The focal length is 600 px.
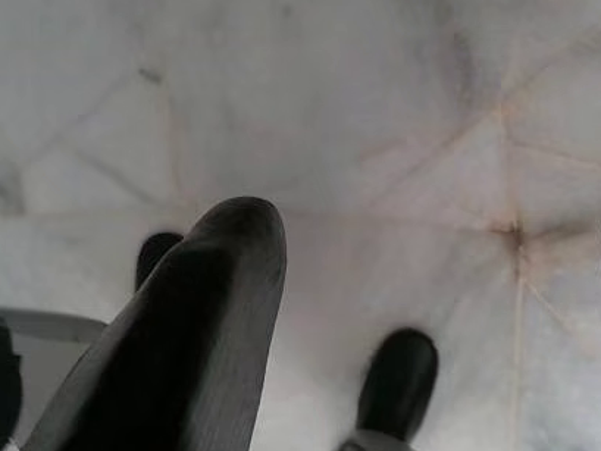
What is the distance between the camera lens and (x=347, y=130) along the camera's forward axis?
67.0cm

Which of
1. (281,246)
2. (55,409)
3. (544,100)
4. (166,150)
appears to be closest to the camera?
(55,409)

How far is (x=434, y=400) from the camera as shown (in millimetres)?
628

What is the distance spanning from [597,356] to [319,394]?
0.964 feet

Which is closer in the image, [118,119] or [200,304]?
[200,304]

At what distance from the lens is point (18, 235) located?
2.482ft

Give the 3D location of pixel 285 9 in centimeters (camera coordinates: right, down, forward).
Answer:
(-1.8, -25.7, 69.5)

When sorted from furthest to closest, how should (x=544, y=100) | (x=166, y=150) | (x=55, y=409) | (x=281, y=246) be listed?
(x=166, y=150) → (x=544, y=100) → (x=281, y=246) → (x=55, y=409)

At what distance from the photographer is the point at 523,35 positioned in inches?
24.78

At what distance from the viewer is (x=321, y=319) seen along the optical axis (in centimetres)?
66.1

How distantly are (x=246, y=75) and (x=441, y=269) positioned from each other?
0.319 meters

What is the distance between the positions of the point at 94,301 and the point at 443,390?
412mm

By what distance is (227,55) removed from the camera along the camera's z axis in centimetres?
70.8

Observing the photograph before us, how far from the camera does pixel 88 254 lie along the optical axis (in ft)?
2.412

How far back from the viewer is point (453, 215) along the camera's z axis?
635 mm

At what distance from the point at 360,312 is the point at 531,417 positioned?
206 mm

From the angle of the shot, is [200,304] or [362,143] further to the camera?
[362,143]

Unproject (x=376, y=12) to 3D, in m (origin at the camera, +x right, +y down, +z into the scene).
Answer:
(0.089, -0.247, 0.669)

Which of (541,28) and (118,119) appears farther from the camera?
(118,119)

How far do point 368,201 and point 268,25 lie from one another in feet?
0.800

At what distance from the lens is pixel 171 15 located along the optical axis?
0.727 meters

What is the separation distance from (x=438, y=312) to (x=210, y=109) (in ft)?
1.153

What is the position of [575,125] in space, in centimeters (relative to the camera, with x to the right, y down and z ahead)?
(29.8, -10.7, 61.2)
